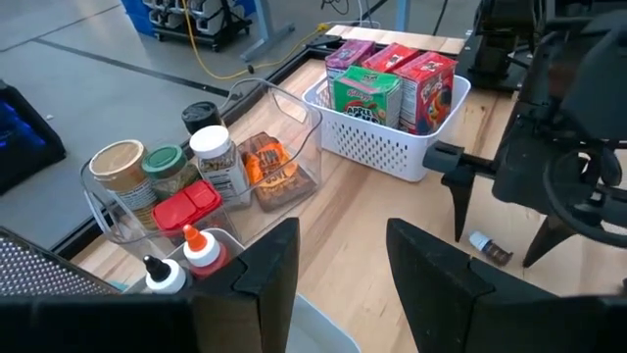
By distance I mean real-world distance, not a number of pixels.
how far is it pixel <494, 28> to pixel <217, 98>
85.1 inches
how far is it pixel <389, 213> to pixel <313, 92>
8.0 inches
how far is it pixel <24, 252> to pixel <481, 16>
24.3 inches
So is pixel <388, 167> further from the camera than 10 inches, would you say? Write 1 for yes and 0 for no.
1
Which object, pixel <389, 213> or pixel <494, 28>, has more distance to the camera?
Pixel <494, 28>
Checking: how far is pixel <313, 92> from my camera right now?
18.0 inches
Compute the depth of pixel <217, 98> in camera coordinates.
92.9 inches
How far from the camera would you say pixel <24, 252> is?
9.7 inches
